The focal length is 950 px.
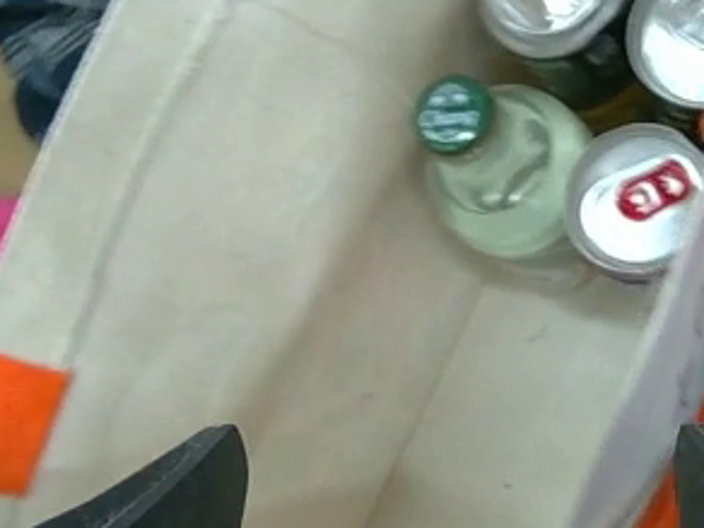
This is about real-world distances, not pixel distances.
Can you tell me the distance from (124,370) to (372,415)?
16.1 cm

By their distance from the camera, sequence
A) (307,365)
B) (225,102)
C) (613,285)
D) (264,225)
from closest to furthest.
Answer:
(225,102) → (264,225) → (307,365) → (613,285)

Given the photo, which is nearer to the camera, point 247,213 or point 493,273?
point 247,213

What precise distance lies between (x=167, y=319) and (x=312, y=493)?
5.84 inches

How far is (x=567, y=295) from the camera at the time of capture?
1.466ft

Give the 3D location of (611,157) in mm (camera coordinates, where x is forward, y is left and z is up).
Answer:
(316, -88, 36)

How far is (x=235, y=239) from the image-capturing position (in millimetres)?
315

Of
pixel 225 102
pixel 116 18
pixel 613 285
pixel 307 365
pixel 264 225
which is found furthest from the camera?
pixel 613 285

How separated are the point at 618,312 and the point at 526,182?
5.16 inches

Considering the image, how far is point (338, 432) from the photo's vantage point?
1.387 ft

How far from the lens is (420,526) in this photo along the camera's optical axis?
0.457m

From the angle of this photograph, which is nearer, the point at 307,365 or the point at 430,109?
the point at 430,109

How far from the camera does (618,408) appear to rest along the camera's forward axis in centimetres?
17.9

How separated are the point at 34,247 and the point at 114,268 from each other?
2.3 centimetres

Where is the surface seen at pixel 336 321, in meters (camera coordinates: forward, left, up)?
(0.381, 0.005, -0.023)

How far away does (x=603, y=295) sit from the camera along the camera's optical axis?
43.9 cm

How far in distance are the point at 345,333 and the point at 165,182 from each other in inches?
4.88

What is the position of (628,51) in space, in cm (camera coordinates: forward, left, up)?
(33.5, -9.9, 7.6)

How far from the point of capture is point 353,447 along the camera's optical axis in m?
0.433

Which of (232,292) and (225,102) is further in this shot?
(232,292)

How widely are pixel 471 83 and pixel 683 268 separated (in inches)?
5.58

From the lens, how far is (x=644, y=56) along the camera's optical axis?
0.305m

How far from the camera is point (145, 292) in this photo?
301mm
